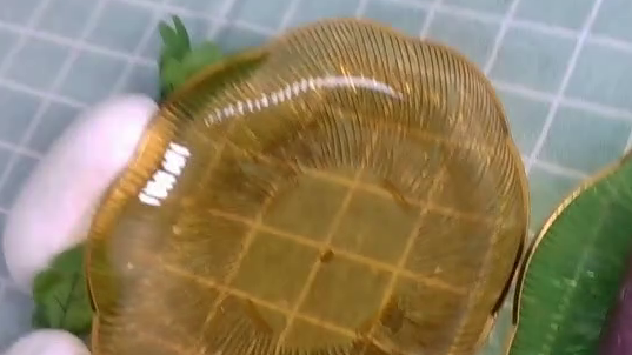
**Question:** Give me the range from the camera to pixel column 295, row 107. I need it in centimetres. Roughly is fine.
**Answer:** Looks like 62 cm.

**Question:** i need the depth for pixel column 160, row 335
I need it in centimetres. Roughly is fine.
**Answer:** Pixel column 160, row 335 sits about 60 cm away.

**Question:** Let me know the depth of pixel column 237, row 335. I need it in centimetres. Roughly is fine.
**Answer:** It's roughly 59 cm from the lens.

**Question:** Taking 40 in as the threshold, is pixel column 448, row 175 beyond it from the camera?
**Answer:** nope

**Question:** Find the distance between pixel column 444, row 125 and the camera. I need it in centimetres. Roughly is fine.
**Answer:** Looks like 57 cm.

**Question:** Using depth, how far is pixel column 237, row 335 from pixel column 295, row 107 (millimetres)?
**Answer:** 134 mm or so.

